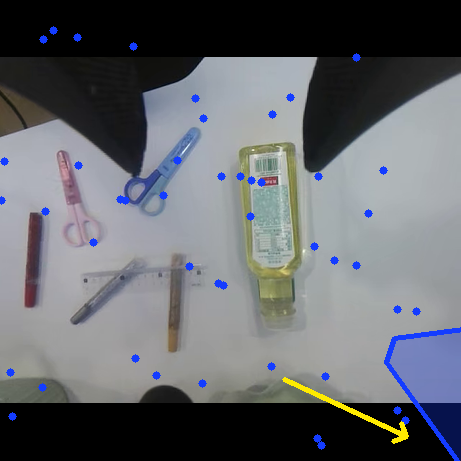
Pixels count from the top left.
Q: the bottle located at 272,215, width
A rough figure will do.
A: Best guess: 2 in.
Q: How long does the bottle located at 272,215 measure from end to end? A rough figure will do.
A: Roughly 8 in.
